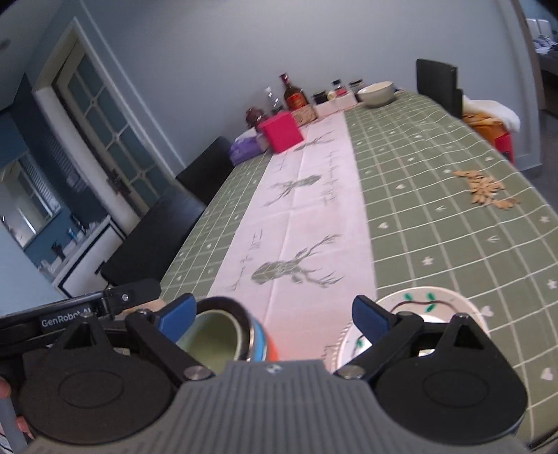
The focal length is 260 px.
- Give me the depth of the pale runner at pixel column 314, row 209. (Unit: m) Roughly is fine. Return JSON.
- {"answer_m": 0.5}
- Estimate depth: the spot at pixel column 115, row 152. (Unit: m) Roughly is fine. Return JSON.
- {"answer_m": 1.7}
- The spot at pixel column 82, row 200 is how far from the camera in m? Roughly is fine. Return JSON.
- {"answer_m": 1.8}
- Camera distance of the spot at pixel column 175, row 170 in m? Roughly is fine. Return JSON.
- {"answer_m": 1.5}
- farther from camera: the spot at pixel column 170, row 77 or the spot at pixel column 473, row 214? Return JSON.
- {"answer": "spot at pixel column 170, row 77"}
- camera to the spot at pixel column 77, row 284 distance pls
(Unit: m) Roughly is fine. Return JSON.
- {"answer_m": 1.5}
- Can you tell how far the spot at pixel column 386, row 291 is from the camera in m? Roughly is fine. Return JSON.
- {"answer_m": 0.3}
